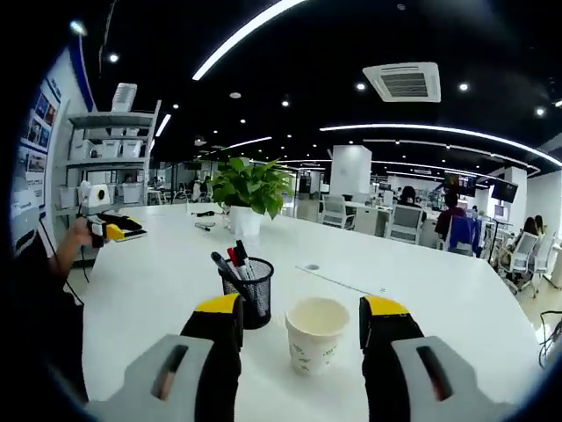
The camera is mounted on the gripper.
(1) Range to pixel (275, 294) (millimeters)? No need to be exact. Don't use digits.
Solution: three hundred sixty-nine millimetres
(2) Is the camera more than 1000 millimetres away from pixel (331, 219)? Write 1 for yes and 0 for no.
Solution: 1
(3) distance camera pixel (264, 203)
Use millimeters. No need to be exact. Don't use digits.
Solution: seven hundred forty-three millimetres
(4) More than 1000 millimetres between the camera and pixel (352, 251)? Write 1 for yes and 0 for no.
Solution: 0
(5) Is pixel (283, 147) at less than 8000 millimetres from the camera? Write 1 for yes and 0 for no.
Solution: 1
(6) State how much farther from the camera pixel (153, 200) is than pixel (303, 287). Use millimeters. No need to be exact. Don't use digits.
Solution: three thousand seven hundred two millimetres
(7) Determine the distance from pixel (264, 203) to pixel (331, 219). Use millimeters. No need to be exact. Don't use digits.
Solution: two thousand seven hundred thirty-nine millimetres
